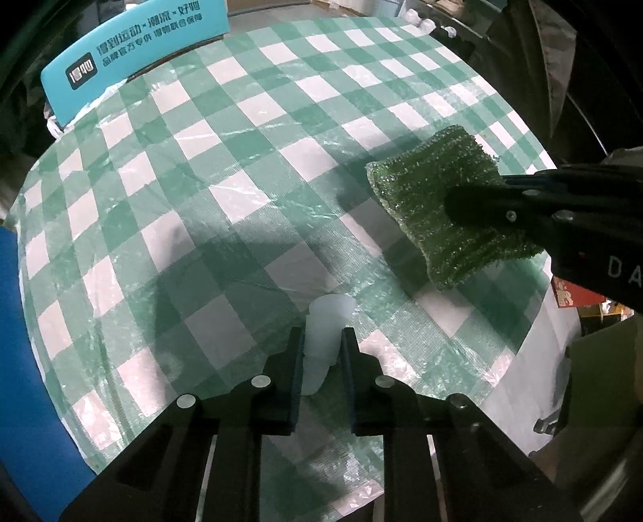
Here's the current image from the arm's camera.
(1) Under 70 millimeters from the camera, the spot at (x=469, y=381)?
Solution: No.
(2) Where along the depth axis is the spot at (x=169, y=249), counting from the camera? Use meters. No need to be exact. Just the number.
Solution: 0.13
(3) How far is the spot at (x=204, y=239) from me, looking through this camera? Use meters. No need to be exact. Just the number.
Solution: 0.14
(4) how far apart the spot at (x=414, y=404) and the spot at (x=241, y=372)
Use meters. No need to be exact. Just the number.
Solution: 0.10
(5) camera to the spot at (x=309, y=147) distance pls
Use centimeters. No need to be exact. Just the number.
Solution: 17
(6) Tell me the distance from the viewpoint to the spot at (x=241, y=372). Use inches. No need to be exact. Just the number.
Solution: 5
